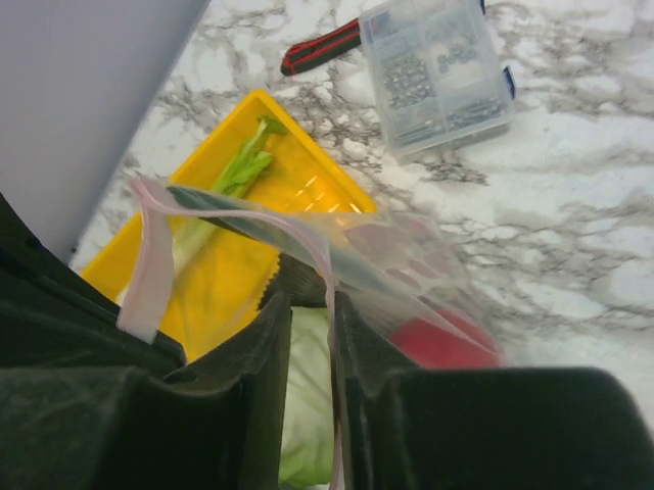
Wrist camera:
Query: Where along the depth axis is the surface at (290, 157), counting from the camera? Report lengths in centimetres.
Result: 53 centimetres
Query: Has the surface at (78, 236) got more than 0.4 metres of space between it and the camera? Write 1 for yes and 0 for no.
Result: 1
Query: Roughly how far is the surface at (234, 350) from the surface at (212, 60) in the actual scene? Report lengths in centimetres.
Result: 66 centimetres
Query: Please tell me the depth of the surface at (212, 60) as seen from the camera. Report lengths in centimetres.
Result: 64 centimetres
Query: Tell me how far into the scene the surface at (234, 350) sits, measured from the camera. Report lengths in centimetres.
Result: 9 centimetres
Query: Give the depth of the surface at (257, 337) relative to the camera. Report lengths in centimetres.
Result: 10 centimetres
